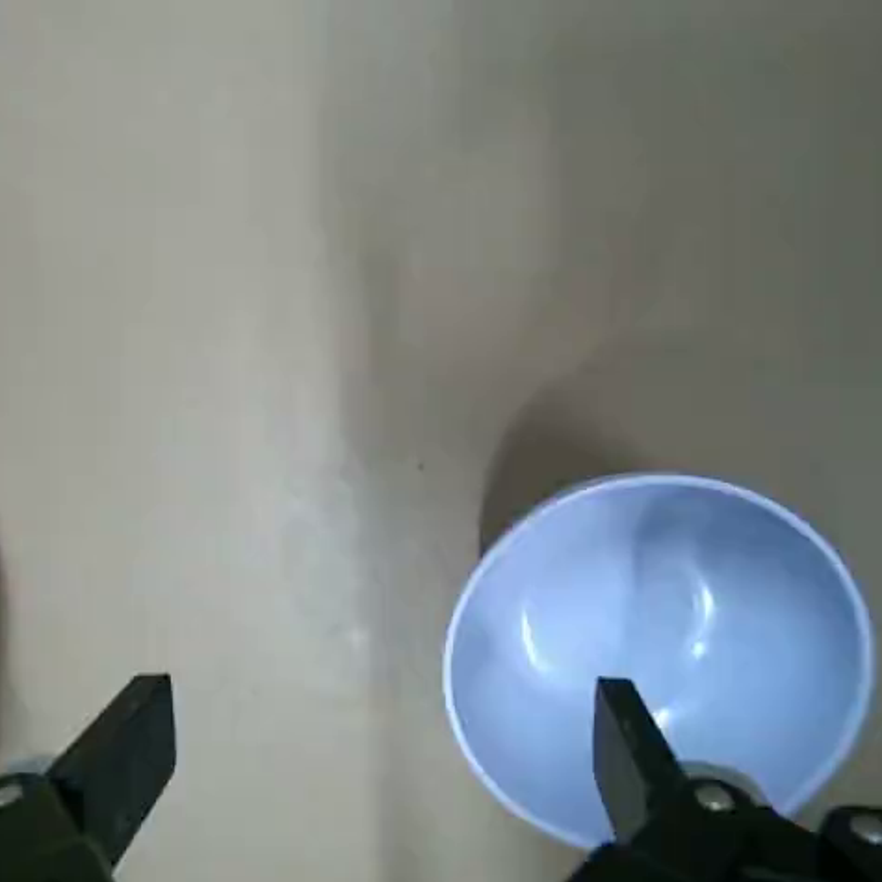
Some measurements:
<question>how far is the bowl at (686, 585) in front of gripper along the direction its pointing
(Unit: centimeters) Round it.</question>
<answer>11 centimeters.</answer>
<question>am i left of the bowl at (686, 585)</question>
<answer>Yes.</answer>
